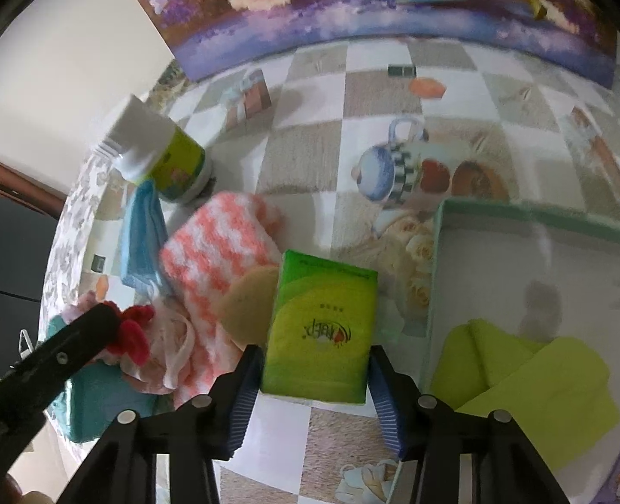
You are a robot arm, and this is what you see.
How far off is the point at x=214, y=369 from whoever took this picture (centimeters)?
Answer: 13.7 cm
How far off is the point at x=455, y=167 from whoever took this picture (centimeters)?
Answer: 14.7 cm
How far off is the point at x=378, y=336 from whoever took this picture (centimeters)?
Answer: 13.5 cm
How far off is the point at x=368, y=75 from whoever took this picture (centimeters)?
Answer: 19.6 cm
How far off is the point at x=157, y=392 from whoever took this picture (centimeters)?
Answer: 12.5 cm
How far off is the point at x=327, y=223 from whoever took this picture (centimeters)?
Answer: 16.5 cm
